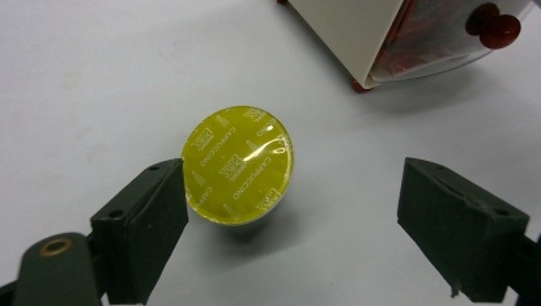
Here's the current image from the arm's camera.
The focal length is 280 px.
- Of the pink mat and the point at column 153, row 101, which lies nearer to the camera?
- Not in view
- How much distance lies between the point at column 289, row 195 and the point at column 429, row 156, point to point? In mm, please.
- 93 mm
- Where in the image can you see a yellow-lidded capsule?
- column 238, row 165
